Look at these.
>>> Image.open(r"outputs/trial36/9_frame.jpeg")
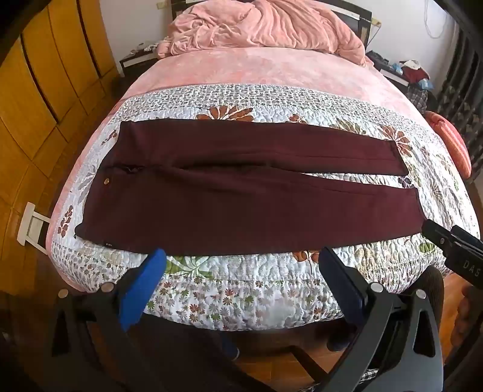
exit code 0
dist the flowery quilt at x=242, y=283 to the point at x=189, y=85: 68.7 cm.
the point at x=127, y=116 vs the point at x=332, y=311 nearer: The point at x=332, y=311.
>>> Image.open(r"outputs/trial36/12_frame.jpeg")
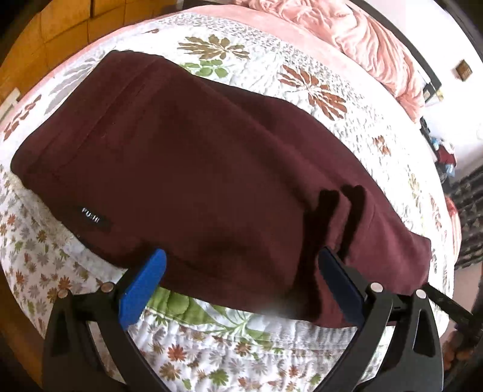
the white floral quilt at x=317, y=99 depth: 27.6 cm.
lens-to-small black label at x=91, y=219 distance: 9.8 cm.
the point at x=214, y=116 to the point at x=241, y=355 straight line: 19.2 cm.
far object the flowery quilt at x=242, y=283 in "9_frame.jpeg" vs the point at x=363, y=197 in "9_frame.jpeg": The point at x=363, y=197 in "9_frame.jpeg".
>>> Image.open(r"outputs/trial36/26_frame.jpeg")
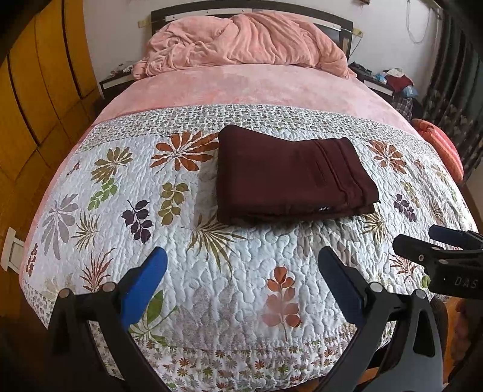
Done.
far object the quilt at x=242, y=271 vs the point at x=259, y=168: The point at x=259, y=168.
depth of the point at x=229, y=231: 29.3 cm.
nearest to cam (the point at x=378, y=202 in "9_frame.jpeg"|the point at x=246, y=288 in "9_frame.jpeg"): The point at x=246, y=288 in "9_frame.jpeg".
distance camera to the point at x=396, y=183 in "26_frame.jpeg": 36.8 cm.
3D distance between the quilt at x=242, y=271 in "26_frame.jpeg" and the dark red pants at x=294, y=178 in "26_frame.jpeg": 16.8 cm.
